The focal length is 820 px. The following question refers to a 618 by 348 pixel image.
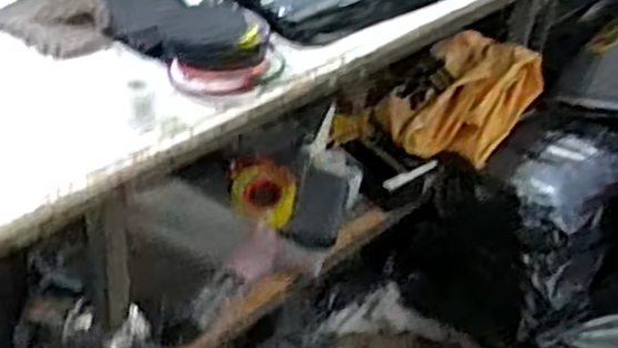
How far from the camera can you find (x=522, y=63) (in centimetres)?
174.5

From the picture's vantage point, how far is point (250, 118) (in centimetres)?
115.5

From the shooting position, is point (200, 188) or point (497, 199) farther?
point (497, 199)

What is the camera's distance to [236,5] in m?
1.295

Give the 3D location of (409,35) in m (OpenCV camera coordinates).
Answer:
(0.170, -0.236, 1.412)

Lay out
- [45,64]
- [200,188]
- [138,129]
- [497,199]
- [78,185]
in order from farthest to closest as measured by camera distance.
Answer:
[497,199]
[200,188]
[45,64]
[138,129]
[78,185]

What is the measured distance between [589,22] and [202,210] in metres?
1.081

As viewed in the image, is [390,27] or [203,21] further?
[390,27]

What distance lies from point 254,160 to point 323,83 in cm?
27.3

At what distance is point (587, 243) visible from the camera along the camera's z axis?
1718 mm

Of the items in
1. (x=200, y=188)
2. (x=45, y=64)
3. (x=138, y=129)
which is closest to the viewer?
(x=138, y=129)

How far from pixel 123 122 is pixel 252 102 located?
18.2 centimetres

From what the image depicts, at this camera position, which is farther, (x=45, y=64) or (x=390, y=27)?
(x=390, y=27)

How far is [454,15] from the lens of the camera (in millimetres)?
1518

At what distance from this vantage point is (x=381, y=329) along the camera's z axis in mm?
1823

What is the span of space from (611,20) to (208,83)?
1.158 metres

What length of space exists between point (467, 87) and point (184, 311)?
809 mm

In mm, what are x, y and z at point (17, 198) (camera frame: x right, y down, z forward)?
(-345, 29, 946)

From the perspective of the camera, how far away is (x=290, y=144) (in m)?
1.579

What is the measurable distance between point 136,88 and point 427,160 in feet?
2.595

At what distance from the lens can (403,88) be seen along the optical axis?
1.783 meters

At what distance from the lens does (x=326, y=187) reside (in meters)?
1.527

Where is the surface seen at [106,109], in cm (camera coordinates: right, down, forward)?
(-27.7, -8.8, 110.4)
